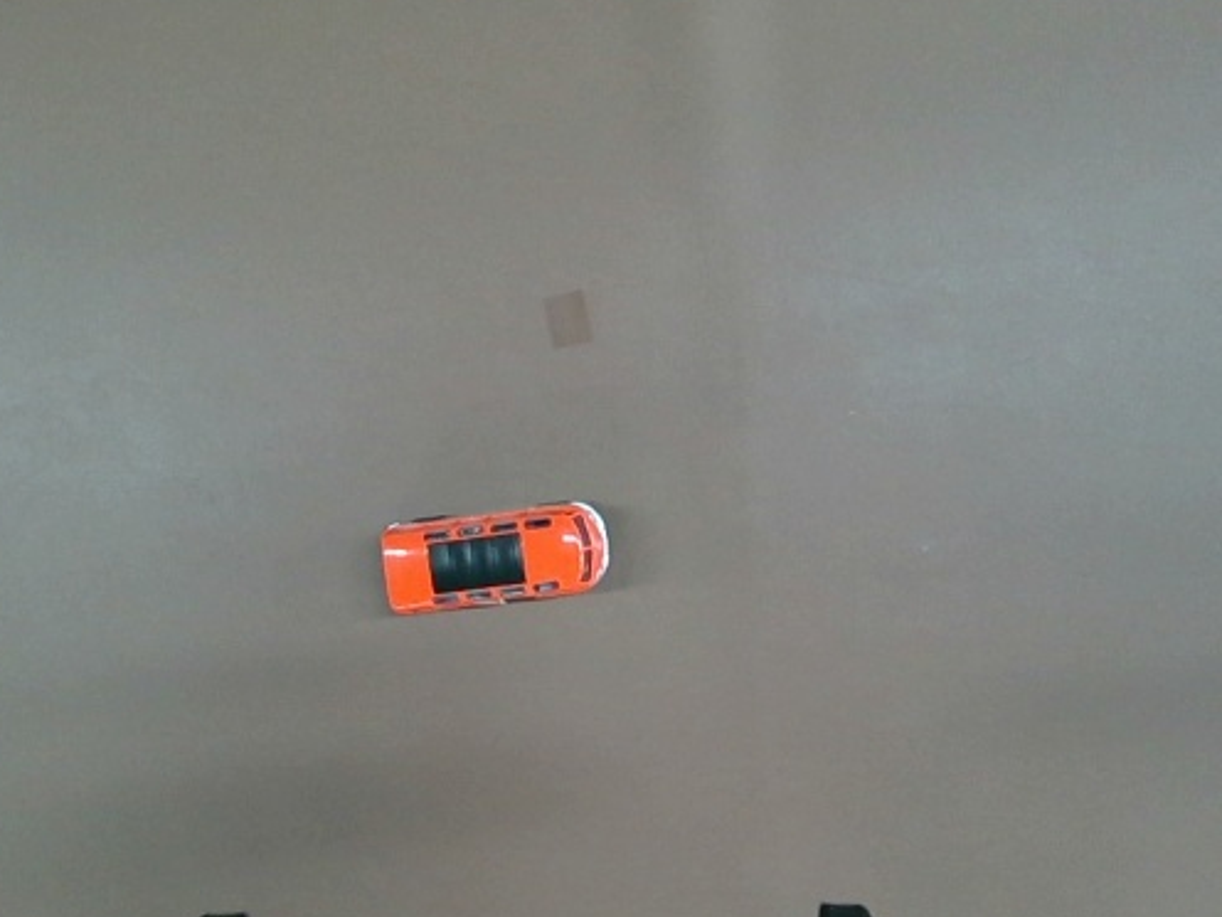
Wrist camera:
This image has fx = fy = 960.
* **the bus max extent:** 5 in.
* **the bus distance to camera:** 20 in.
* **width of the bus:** 2 in.
